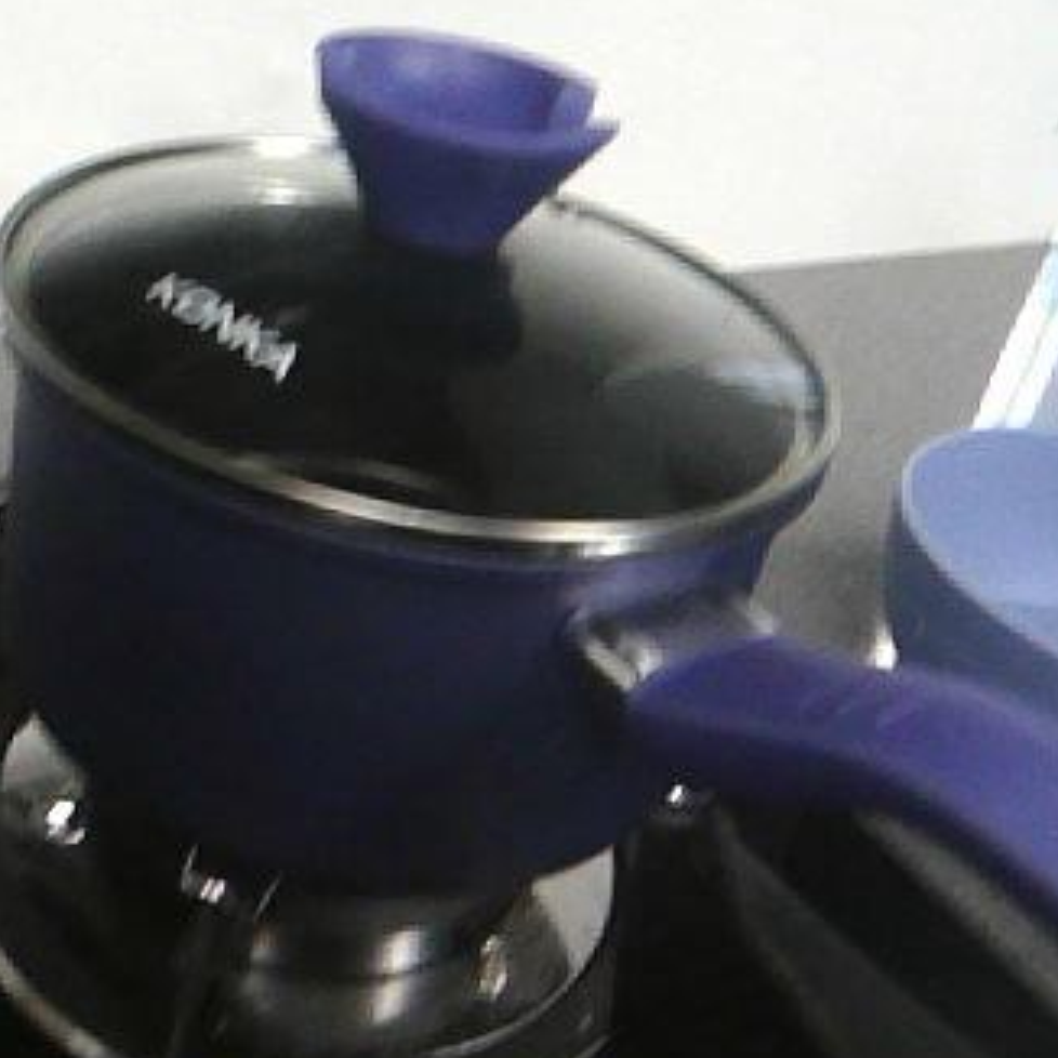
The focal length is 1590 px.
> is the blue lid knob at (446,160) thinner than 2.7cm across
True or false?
false
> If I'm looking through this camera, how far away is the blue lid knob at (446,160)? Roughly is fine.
about 0.28m
